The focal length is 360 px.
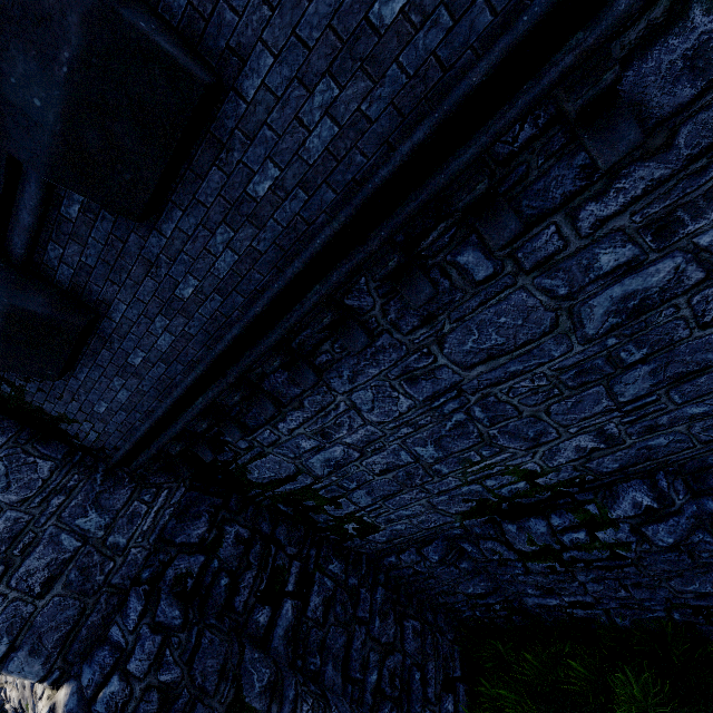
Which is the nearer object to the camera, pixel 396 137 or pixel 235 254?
pixel 396 137

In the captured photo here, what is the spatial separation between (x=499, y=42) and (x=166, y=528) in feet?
27.3

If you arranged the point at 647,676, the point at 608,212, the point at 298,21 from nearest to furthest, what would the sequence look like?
the point at 298,21
the point at 608,212
the point at 647,676

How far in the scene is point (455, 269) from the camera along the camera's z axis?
12.6 feet

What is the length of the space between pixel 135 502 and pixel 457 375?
6240 millimetres

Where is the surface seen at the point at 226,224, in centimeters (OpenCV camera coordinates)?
(-120, -122, 330)

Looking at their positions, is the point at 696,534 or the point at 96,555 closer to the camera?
the point at 696,534

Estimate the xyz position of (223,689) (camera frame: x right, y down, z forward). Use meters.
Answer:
(-2.03, 5.06, 5.43)

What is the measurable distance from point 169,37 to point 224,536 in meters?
7.49

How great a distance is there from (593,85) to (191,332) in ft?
14.1

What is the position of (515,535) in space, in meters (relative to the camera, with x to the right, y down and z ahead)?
(3.01, 3.40, 6.77)

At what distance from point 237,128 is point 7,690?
12.1 m

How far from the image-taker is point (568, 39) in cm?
235

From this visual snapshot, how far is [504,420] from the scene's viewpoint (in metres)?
5.23

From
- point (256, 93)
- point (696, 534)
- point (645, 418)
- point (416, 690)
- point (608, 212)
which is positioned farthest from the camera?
point (416, 690)

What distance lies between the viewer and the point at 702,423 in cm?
480

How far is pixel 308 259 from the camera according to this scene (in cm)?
336

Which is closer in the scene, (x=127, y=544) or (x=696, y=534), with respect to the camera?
(x=696, y=534)

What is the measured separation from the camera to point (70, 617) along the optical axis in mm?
5406

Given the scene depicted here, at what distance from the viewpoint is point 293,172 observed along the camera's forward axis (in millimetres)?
2941

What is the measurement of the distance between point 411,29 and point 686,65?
6.84ft

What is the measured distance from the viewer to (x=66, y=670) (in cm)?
520

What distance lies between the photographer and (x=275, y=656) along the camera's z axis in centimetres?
641
